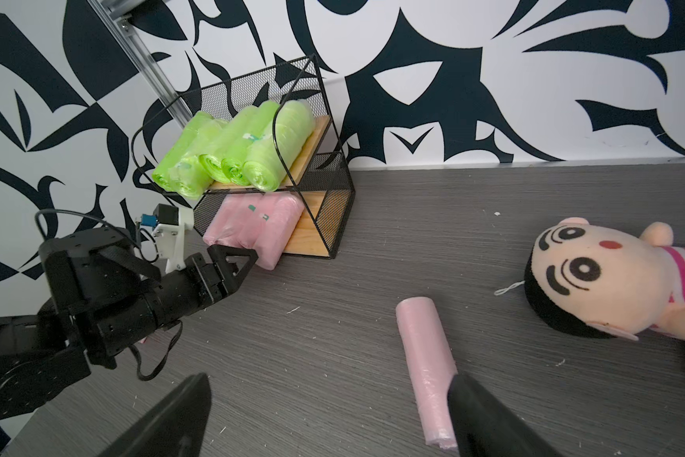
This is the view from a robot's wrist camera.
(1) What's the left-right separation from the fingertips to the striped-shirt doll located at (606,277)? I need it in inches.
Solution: For the fingers to line up with the striped-shirt doll located at (606,277), the hand should shift 9.5 inches to the right.
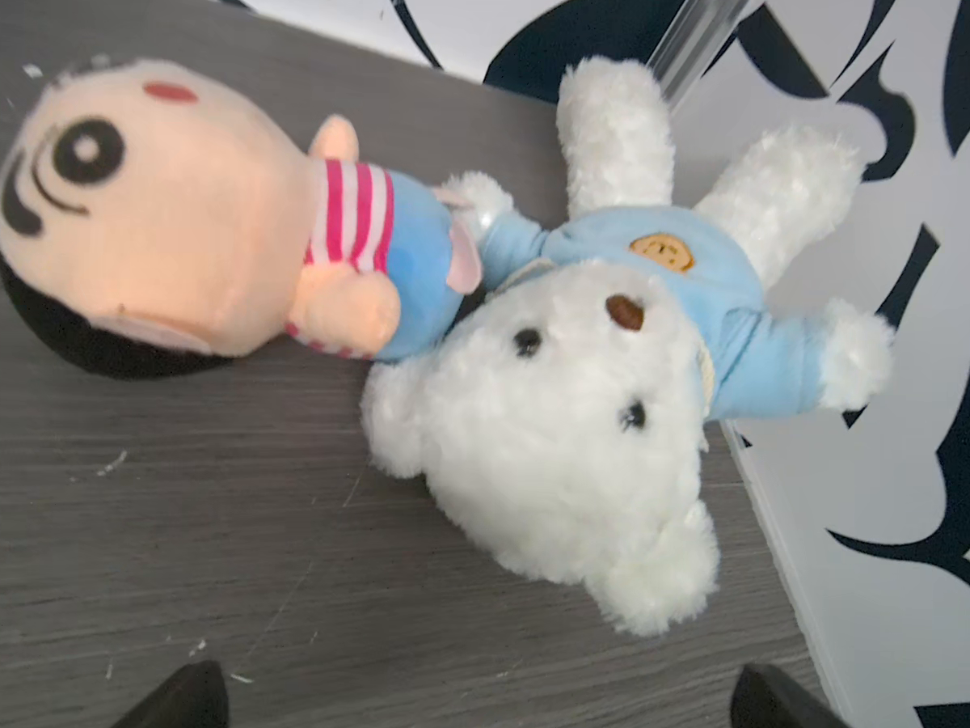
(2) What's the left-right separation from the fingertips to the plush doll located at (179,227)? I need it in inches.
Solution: For the fingers to line up with the plush doll located at (179,227), the hand should shift 3.6 inches to the left.
